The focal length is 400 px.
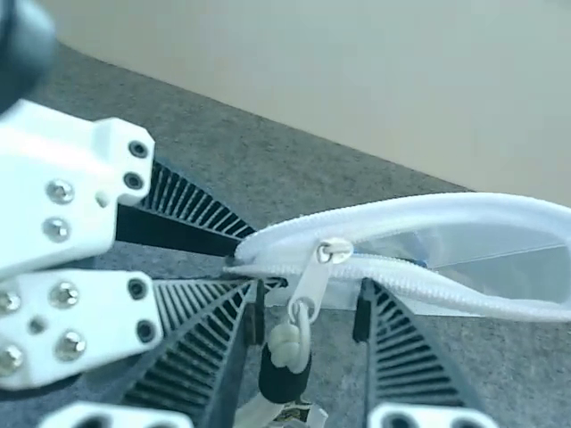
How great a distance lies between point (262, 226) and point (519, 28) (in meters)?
0.312

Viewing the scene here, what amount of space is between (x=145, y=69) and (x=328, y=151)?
30.0cm

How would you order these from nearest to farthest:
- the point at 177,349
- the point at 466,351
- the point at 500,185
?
the point at 177,349
the point at 466,351
the point at 500,185

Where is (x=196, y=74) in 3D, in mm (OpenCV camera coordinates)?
(-136, -192, 552)

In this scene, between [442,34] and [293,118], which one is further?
[293,118]

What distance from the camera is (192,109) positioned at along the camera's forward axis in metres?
0.524

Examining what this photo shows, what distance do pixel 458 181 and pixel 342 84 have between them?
18.5 centimetres

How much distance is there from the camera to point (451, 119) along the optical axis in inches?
18.10

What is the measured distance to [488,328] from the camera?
317mm

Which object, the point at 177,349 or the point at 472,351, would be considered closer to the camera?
the point at 177,349

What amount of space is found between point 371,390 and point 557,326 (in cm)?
32.1

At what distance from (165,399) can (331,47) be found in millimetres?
445

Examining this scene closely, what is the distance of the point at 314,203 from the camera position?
40.9 cm

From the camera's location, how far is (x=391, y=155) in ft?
1.672

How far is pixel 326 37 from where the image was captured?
456 mm

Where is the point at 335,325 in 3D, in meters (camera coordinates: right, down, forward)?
(0.029, 0.081, 0.292)

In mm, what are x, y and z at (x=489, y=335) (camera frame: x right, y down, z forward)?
(149, 94, 312)

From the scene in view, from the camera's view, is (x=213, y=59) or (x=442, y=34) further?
(x=213, y=59)

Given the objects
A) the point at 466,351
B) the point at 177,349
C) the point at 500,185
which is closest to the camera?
the point at 177,349

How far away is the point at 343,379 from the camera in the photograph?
0.263m

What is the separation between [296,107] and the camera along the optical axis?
1.713ft

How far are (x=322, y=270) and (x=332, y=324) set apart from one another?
0.535 ft

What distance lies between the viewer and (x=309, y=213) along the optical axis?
394 mm
